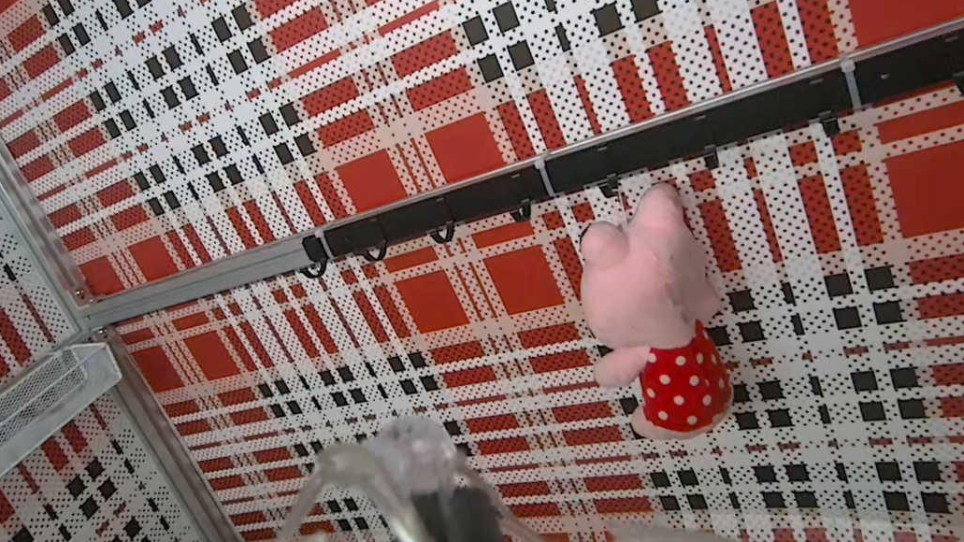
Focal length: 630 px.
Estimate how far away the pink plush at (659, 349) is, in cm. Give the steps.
True size ≈ 18.4 cm
Edges: (634, 211), (676, 437)
Size in pixels = √((676 − 634)² + (437 − 211)²) = 230 px
Distance = focal length × true size / size in pixels = 630 × 18.4 / 230 = 50.4 cm
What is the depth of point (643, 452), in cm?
70.7
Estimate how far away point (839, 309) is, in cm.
56.1
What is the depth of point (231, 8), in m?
0.641
